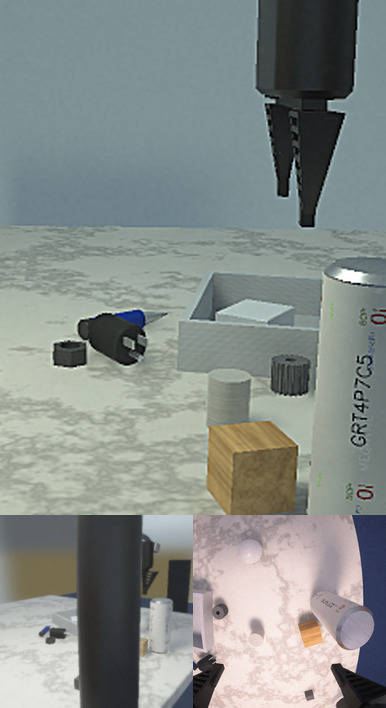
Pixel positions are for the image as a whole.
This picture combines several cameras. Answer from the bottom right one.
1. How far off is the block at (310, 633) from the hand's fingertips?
5.0 in
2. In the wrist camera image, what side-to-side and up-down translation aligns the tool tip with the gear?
4.1 in left / 0.9 in up
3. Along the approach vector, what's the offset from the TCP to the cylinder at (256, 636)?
4.5 in
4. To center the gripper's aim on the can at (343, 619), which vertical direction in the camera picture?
up
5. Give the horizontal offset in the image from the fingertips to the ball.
1.7 in left
